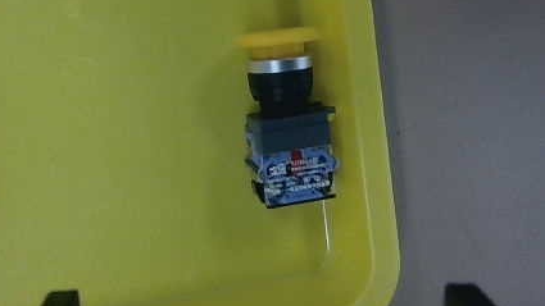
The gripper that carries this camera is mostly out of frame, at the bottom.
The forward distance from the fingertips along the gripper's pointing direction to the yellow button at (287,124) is 10 centimetres.
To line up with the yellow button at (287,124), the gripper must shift right.
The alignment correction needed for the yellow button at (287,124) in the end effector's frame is 2 centimetres right and 3 centimetres up.
